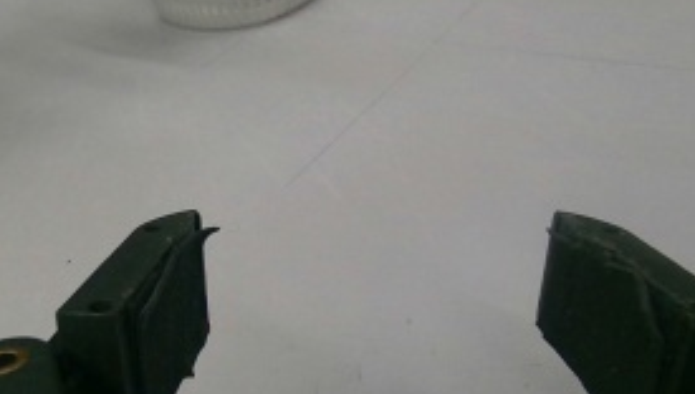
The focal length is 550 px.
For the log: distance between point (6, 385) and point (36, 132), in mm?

271 mm.

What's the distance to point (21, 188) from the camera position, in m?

0.250 m.

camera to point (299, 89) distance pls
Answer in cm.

28.3 cm.

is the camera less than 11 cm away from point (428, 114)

No.

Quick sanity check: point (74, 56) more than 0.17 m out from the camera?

Yes.

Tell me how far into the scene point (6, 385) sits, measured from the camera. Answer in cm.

5.8 cm.

